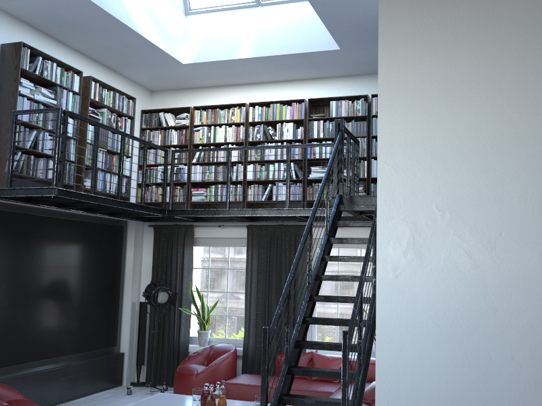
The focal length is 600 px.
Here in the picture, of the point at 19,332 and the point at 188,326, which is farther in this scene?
the point at 188,326

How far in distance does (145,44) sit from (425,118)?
16.5 feet

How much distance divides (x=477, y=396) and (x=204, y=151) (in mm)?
5594

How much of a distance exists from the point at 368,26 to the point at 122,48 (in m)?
3.18

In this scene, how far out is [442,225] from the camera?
132 inches

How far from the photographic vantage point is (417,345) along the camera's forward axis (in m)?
3.33

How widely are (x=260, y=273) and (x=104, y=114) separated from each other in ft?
9.97

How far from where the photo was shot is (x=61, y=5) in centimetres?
652

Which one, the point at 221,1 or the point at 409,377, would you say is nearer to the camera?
the point at 409,377

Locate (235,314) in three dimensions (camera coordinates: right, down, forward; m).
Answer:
(-0.52, 1.65, 8.84)

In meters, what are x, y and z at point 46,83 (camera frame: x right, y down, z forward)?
(-2.65, -1.41, 7.13)

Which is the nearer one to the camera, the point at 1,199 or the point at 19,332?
the point at 1,199

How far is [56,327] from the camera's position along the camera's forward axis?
768 centimetres

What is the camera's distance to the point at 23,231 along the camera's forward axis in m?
7.17

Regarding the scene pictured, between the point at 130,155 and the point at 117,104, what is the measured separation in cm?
75

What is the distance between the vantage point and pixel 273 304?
8.36m

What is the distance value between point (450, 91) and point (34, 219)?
5.59 m

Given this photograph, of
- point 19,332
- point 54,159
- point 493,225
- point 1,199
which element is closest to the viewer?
point 493,225

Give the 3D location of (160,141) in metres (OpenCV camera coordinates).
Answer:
(-1.68, -0.94, 9.15)

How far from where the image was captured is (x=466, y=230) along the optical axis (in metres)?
3.30

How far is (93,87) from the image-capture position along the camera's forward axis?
7.81 meters

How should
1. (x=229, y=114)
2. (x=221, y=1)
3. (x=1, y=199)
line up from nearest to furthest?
(x=1, y=199) → (x=221, y=1) → (x=229, y=114)

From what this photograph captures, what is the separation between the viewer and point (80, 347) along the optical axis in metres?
8.12
